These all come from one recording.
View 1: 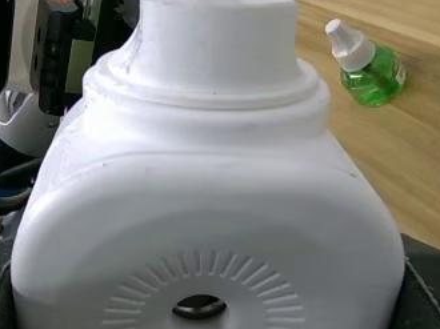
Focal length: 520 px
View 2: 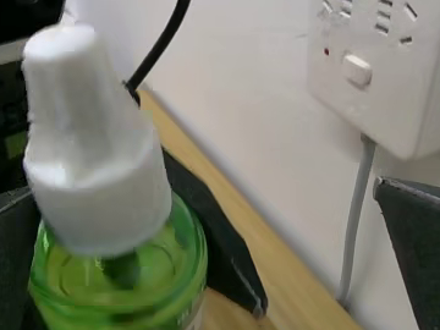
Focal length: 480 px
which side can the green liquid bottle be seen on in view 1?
right
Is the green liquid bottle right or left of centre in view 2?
left
